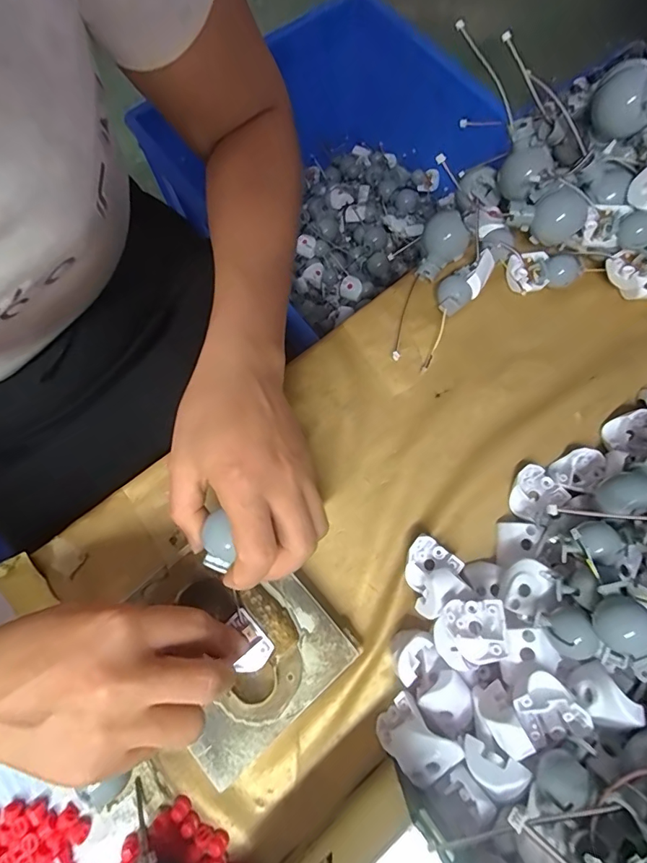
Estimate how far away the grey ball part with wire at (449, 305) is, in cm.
33.9
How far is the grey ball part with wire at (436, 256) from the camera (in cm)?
34.0
